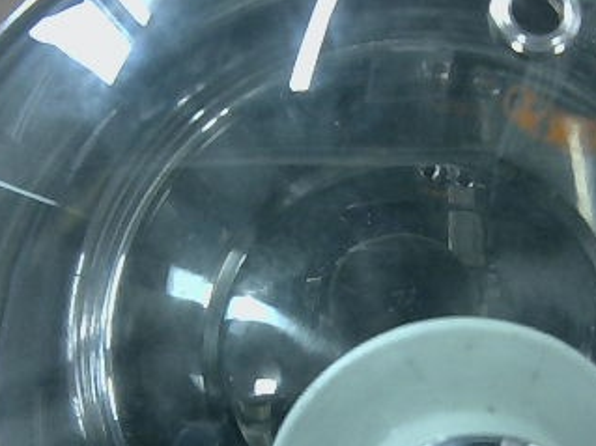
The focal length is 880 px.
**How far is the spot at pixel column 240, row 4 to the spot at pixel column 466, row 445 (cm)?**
9.2

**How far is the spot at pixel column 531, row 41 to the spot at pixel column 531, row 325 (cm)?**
5.3

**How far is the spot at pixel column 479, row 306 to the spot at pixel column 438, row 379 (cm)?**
3.7

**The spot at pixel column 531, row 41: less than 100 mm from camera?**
No.

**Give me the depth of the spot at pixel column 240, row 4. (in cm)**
16.6

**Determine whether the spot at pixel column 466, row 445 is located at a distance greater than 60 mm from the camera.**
Yes.

